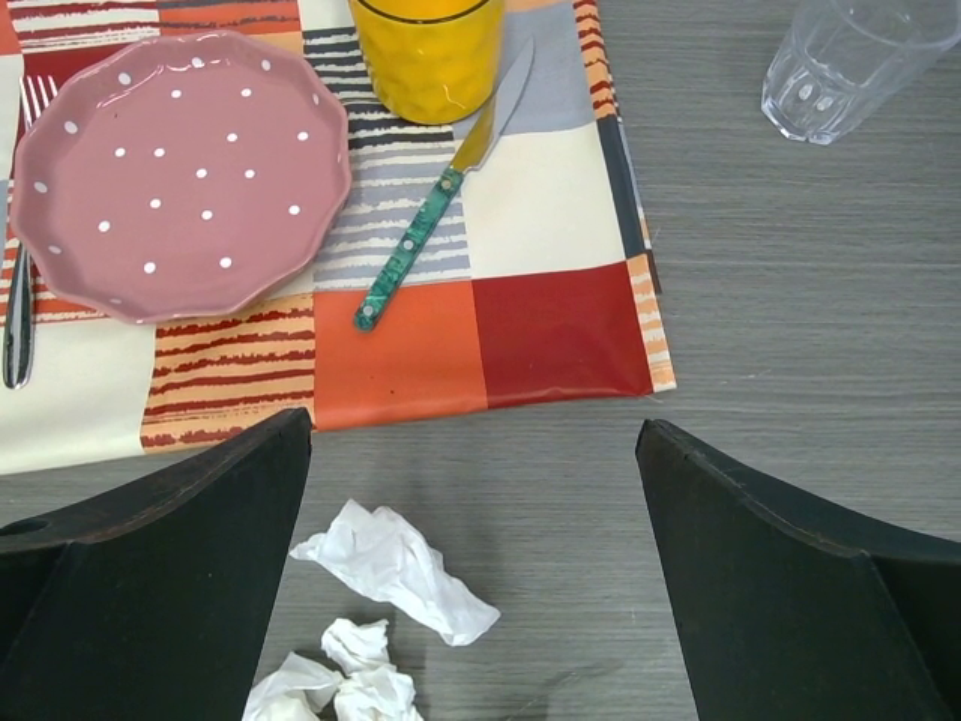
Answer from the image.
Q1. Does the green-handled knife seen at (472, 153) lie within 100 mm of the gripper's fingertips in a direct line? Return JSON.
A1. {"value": false}

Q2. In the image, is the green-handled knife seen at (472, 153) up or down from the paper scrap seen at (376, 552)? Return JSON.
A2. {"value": "up"}

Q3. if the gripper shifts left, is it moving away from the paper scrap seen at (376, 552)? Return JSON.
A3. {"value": false}

